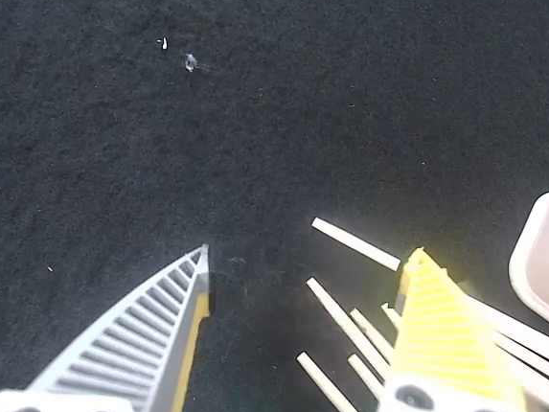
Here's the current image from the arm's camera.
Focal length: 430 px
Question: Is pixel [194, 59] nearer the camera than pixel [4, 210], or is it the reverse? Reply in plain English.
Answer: Pixel [4, 210] is the nearer one.

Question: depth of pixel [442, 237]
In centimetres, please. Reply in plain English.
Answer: 22.6 cm or so.

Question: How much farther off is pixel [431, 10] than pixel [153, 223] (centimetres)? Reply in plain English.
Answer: Roughly 7.7 cm.

